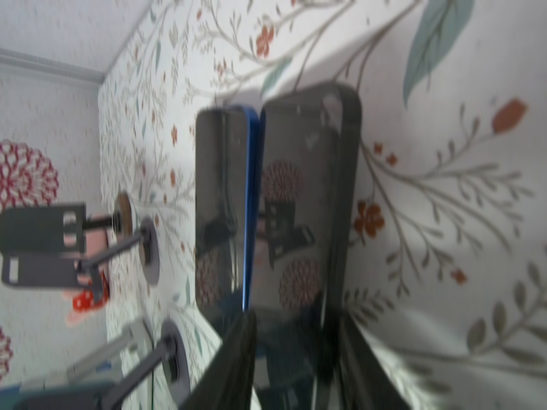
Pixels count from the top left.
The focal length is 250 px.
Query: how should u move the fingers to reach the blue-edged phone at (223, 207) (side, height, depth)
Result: left by 1.7 inches / up by 0.2 inches / forward by 2.9 inches
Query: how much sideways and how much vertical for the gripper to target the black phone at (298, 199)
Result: right by 0.1 inches / up by 1.4 inches
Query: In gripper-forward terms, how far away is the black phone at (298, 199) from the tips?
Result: 1.1 inches
